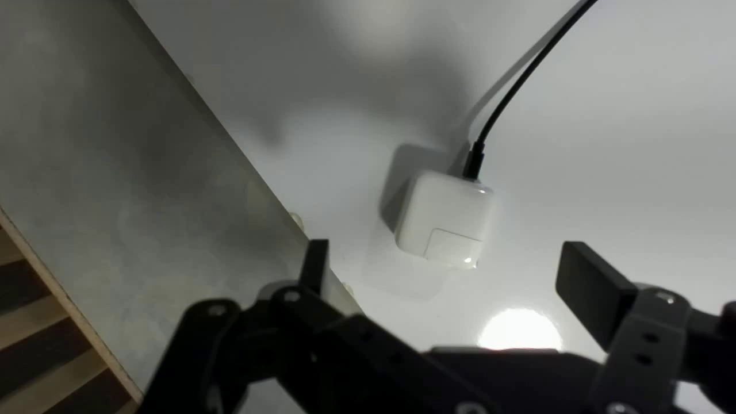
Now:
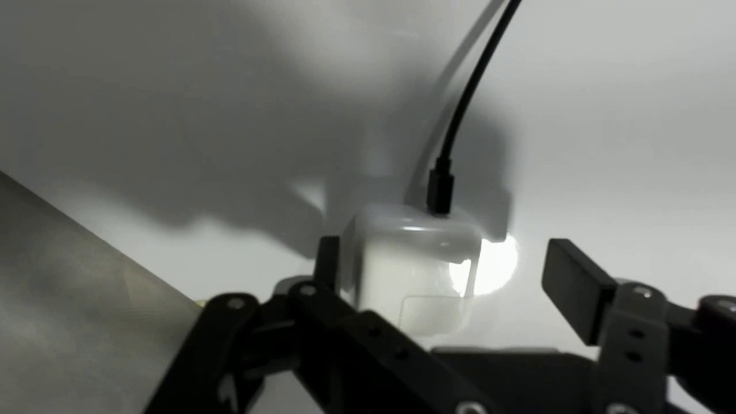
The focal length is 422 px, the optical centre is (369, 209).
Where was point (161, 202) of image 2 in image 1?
[287, 138]
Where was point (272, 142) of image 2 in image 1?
[367, 112]
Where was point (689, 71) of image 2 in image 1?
[674, 119]
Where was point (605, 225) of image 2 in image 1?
[597, 225]
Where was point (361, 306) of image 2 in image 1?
[402, 229]
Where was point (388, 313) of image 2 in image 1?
[420, 237]
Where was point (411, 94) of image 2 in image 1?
[466, 98]
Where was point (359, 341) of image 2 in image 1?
on the gripper
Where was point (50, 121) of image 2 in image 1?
[238, 73]
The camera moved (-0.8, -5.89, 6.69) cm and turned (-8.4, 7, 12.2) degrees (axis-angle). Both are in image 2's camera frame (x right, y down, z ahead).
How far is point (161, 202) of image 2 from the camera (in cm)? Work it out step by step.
Same point in image 1: (287, 138)
Lens distortion: small
With the camera's turn undone = (287, 138) rotated by (8.4, -7, -12.2) degrees = (207, 95)
Disparity in y = 95 - 202 = -107 px
Pixels from centre = 95 - 209 = -114 px
Depth = (focal length * move down - pixels from centre * move ahead) / disparity = (422 * (-5.89) - (-114) * 6.69) / (-107) = (-2485.58 - (-762.66)) / (-107) = -1722.92 / (-107) = 16.1 cm
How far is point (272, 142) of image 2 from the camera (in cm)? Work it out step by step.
Same point in image 1: (367, 112)
Lens distortion: small
With the camera's turn undone = (367, 112) rotated by (8.4, -7, -12.2) degrees = (286, 51)
Disparity in y = 51 - 142 = -91 px
Pixels from centre = 51 - 209 = -158 px
Depth = (focal length * move down - pixels from centre * move ahead) / disparity = (422 * (-5.89) - (-158) * 6.69) / (-91) = (-2485.58 - (-1057.02)) / (-91) = -1428.56 / (-91) = 15.7 cm
